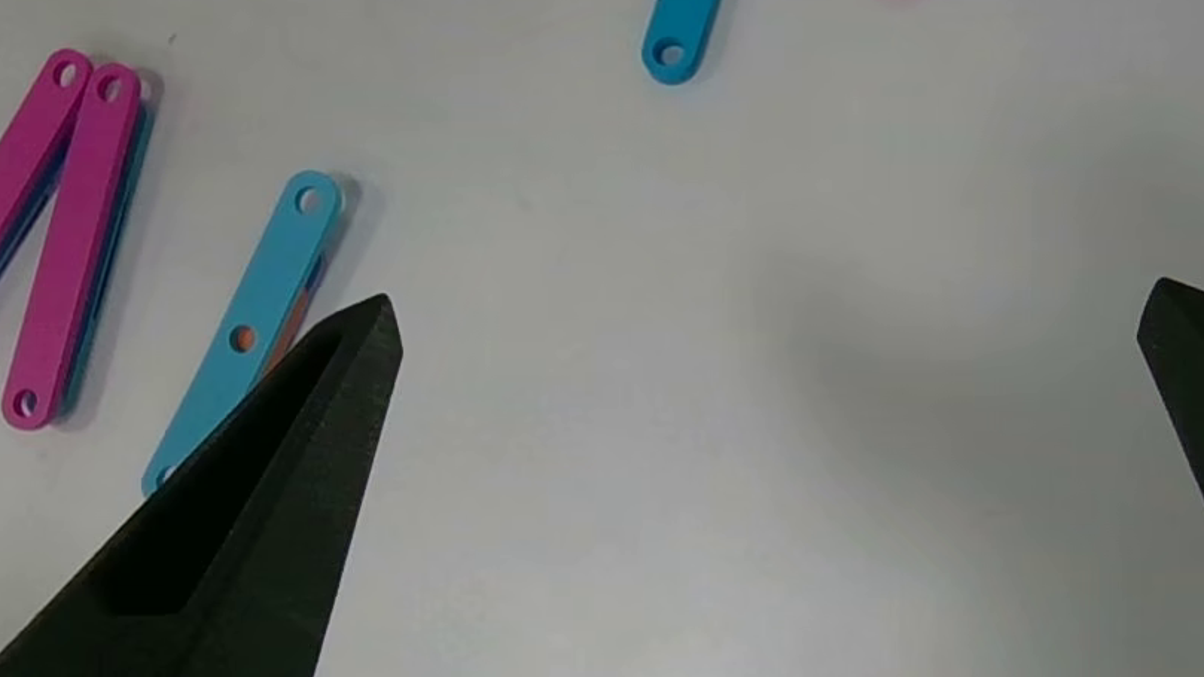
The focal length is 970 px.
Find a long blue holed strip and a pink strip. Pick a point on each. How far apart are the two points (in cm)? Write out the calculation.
Long blue holed strip: at (255, 334), depth ≈ 31.3 cm
Pink strip: at (110, 106), depth ≈ 33.1 cm
Gap across the image ≈ 9.8 cm
Depth gap = 33.1 − 31.3 = 1.8 cm
Total distance = √(gap across the image² + depth gap²) = √(9.8² + 1.8²) = 10.0 cm
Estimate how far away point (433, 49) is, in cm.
32.6
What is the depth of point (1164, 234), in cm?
27.5
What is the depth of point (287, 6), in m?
0.339
